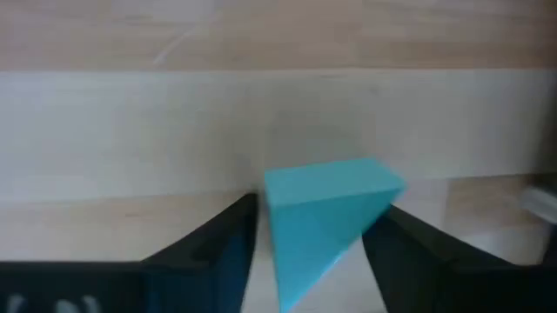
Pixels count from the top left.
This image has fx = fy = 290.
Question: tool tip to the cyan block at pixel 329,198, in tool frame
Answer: 3 millimetres to the right, 16 millimetres up, 24 millimetres back

